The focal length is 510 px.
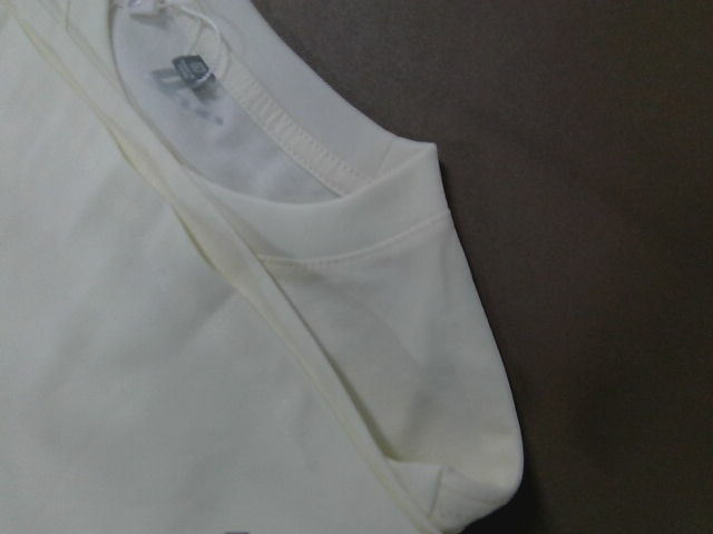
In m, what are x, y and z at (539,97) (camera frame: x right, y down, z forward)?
(0.061, -0.056, 0.172)

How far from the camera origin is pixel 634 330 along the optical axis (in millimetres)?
160

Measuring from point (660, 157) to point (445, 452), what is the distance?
0.116 meters

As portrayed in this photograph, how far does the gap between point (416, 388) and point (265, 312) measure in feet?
0.192

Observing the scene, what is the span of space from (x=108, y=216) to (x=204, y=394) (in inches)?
3.14

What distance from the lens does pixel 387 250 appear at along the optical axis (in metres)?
0.174

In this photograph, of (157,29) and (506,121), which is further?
(157,29)

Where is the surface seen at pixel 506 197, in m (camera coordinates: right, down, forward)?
(0.050, -0.023, 0.172)

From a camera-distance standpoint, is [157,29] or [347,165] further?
[157,29]

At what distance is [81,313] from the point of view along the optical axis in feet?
0.659

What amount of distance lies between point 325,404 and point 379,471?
0.091ft

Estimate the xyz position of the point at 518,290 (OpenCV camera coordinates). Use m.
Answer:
(0.053, 0.008, 0.169)

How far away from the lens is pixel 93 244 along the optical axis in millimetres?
202

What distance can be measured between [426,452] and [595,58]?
0.141 meters

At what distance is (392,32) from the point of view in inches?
7.27

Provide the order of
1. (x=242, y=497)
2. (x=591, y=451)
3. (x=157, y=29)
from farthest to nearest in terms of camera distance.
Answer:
1. (x=157, y=29)
2. (x=242, y=497)
3. (x=591, y=451)

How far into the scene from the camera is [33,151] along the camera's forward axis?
8.32 inches

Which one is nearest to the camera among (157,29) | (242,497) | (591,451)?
(591,451)

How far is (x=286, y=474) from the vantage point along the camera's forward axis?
0.178m

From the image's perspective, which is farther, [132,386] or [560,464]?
[132,386]

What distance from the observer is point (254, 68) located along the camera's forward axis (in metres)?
0.193

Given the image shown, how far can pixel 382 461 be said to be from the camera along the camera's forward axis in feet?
0.551

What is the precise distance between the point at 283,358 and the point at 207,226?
0.057 m
